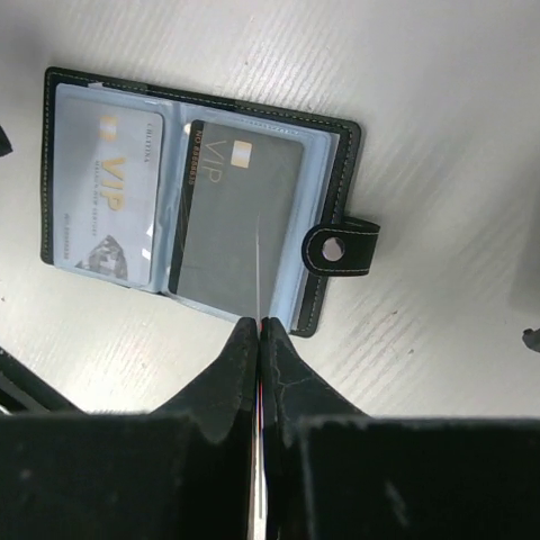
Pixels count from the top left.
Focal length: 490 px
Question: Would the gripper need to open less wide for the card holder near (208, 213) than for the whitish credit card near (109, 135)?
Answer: No

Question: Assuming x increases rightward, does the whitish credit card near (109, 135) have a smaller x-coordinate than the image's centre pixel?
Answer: Yes

